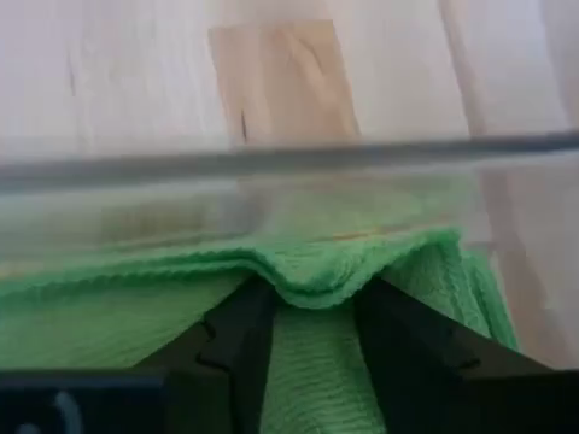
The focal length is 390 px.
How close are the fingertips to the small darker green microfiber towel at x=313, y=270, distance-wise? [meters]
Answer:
0.009 meters
